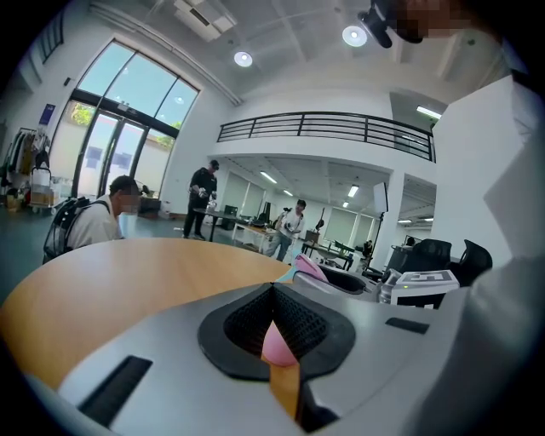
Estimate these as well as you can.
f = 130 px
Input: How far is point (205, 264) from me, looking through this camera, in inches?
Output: 16.1 in.
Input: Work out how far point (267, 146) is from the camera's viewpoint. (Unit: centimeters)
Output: 256.6 cm.
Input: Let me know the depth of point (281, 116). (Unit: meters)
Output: 2.542 m.
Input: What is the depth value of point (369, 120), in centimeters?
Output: 174.6 cm.
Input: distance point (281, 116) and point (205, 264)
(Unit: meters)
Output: 3.372 m.
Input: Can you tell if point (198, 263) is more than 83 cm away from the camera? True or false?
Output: False.
